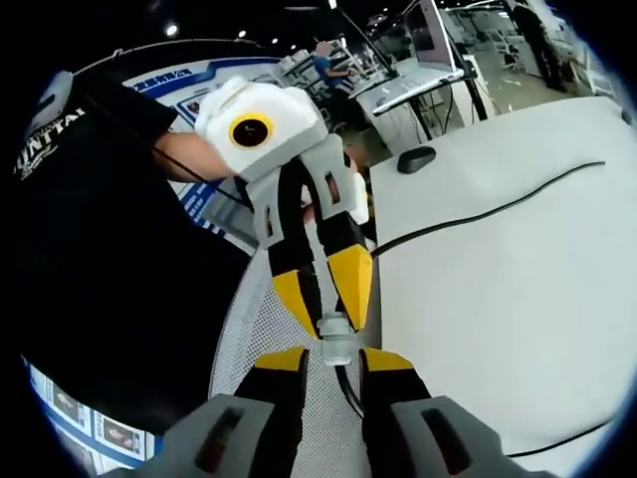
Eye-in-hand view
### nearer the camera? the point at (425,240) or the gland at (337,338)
The gland at (337,338).

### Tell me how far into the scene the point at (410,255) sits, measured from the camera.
About 30.3 centimetres.

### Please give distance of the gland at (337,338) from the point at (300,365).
About 3.4 centimetres.

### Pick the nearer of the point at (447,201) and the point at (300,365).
The point at (300,365).

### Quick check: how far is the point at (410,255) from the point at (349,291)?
About 22.2 centimetres.

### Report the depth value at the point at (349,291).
About 11.4 centimetres.

